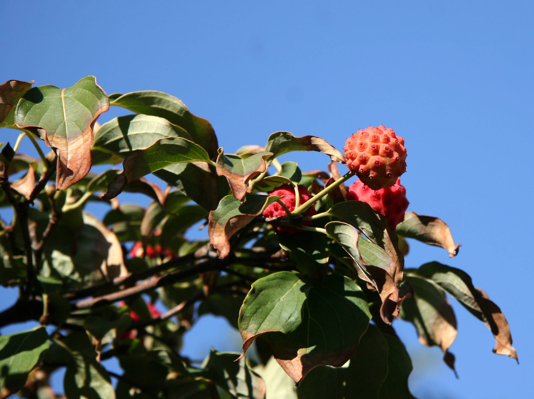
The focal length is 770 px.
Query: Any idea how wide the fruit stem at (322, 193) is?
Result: 0.2 cm
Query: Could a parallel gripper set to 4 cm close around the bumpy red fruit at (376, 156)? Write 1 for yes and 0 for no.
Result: 1
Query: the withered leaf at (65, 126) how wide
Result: 3.6 cm
